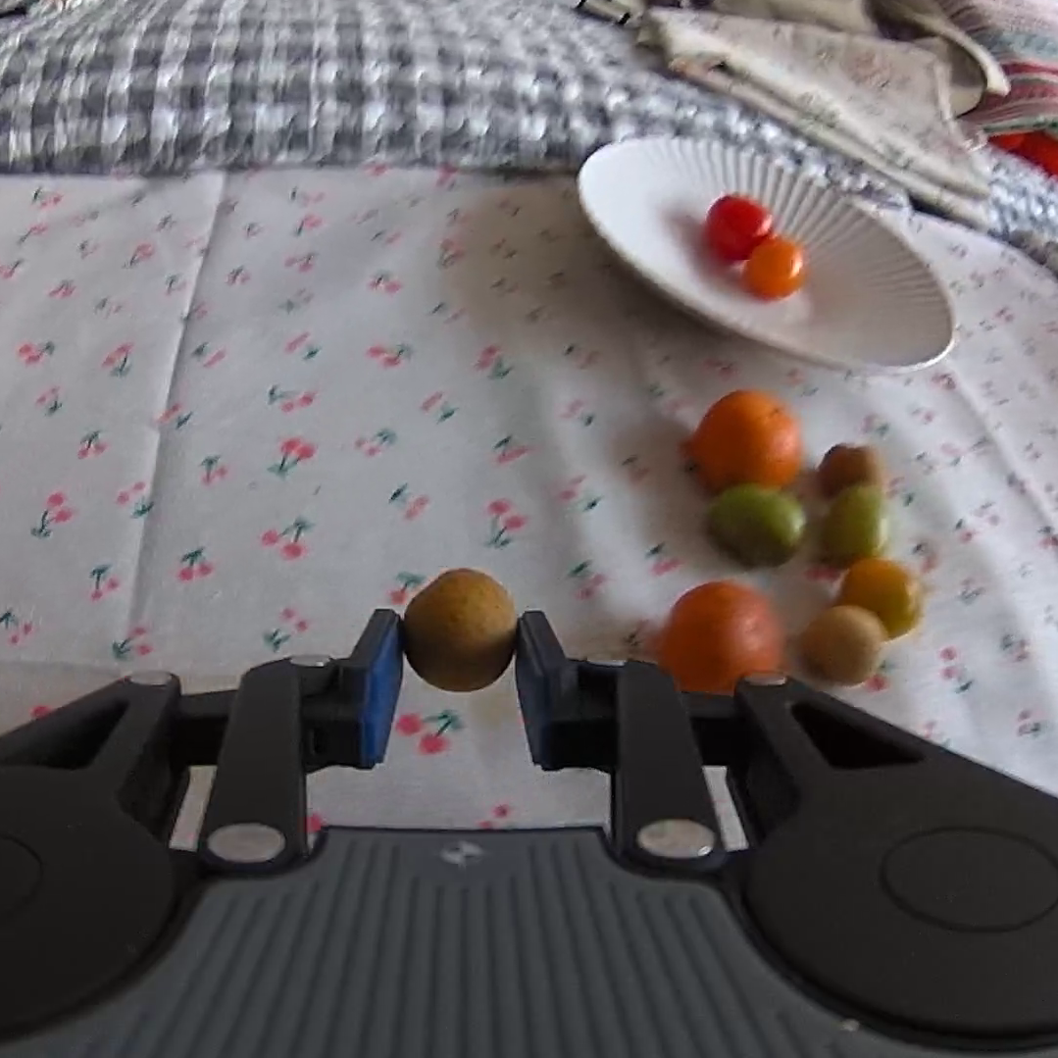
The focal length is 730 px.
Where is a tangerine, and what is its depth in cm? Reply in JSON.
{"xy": [750, 436], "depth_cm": 25.4}
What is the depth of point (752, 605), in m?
0.203
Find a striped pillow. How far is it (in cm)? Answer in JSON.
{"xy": [1011, 20], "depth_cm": 52.2}
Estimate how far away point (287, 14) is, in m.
0.420
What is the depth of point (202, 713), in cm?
9.3
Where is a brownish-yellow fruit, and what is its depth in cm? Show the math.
Pixel: (461, 622)
Endpoints: (459, 569), (459, 691)
Size in the image = 691 − 569 = 122 px
True size ≈ 2.6 cm
Distance from the camera = focal length × true size / size in the image = 730 × 2.6 / 122 = 15.6 cm
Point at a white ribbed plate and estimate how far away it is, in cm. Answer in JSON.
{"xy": [870, 308], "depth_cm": 35.4}
